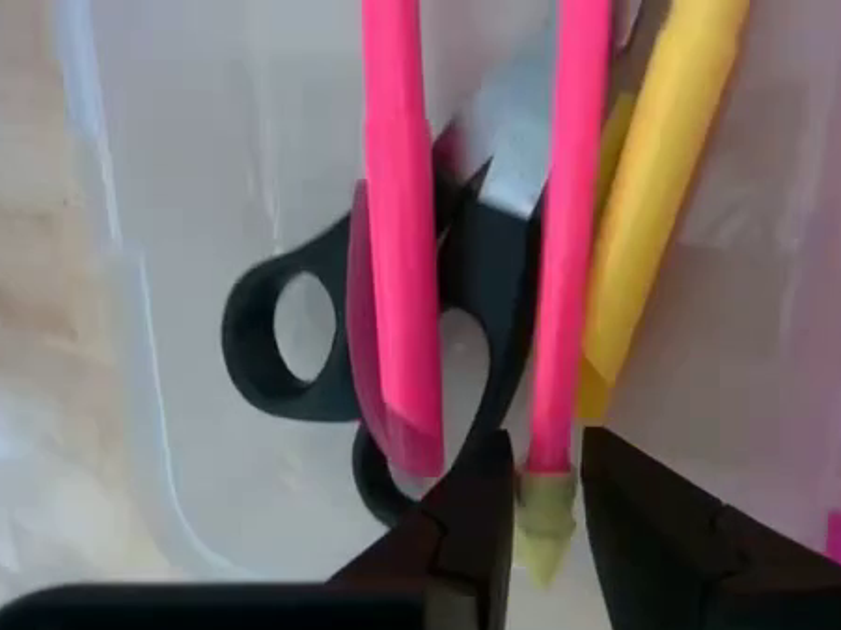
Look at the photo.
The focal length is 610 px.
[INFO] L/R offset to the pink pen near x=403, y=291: Left 0.02 m.
